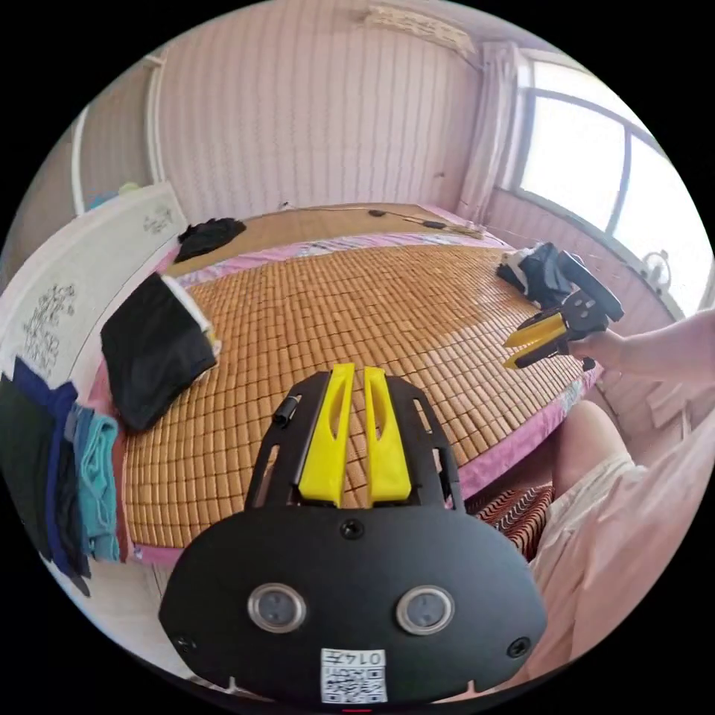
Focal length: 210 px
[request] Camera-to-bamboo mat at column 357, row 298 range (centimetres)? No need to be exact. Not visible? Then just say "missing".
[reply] 58
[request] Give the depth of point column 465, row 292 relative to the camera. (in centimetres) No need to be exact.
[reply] 64
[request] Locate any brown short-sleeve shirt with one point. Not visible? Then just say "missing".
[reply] missing
